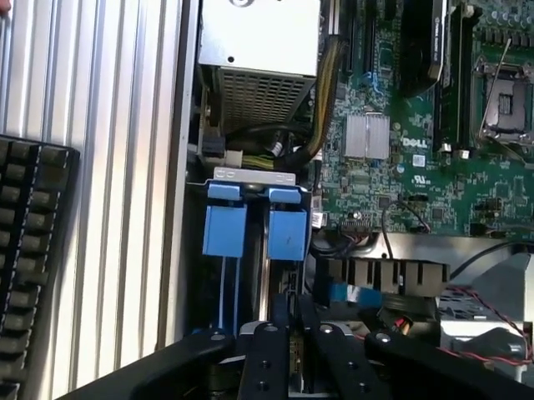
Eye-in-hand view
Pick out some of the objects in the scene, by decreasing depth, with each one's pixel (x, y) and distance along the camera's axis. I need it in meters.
green computer motherboard: [460, 154], 0.321 m
silver heat sink: [365, 136], 0.321 m
black keyboard: [37, 180], 0.285 m
silver heat sink: [261, 56], 0.170 m

